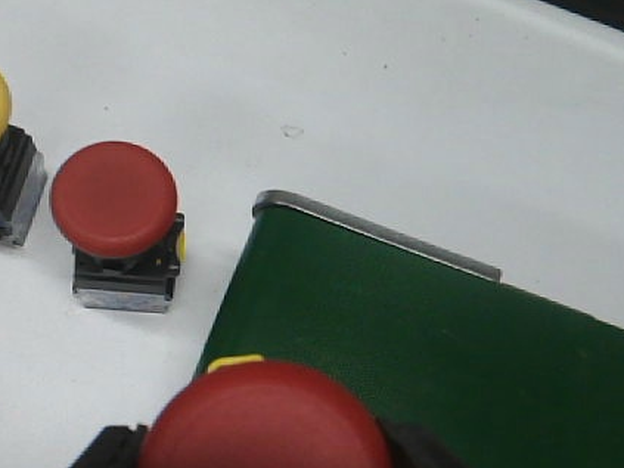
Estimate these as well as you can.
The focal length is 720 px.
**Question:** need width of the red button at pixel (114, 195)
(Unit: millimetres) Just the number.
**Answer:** 37

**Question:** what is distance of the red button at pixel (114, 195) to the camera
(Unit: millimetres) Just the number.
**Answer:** 219

